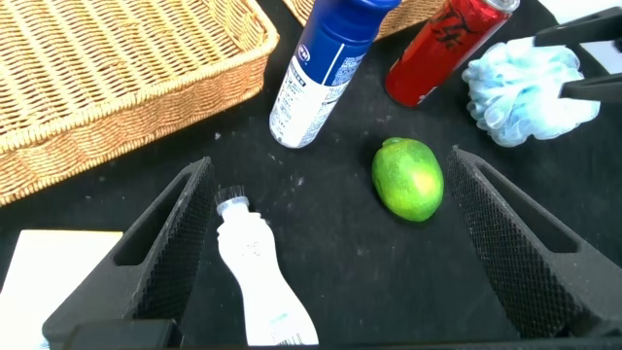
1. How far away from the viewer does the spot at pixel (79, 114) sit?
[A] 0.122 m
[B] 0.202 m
[B] 0.202 m
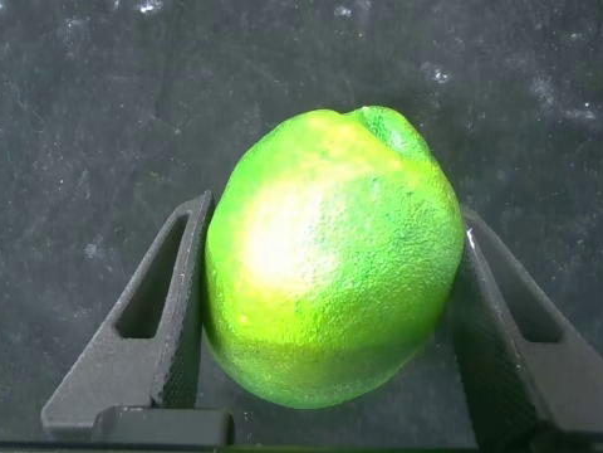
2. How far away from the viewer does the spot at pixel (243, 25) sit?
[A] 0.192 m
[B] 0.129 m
[B] 0.129 m
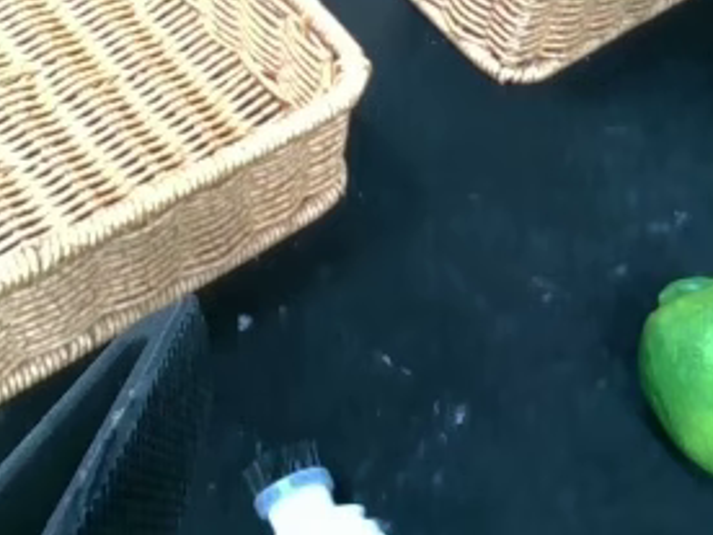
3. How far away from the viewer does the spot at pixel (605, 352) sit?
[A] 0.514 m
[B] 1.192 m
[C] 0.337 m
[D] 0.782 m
[C] 0.337 m
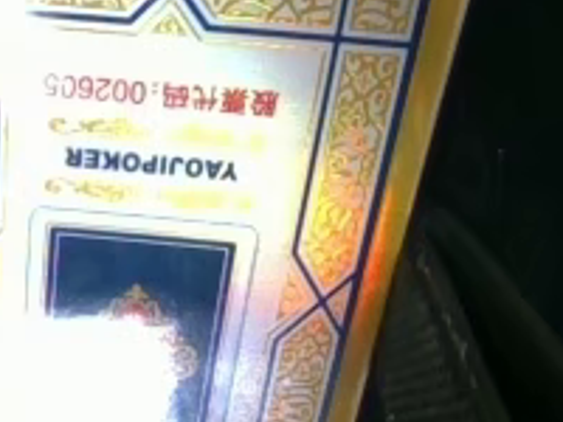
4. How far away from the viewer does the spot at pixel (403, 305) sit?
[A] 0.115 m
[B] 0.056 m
[A] 0.115 m
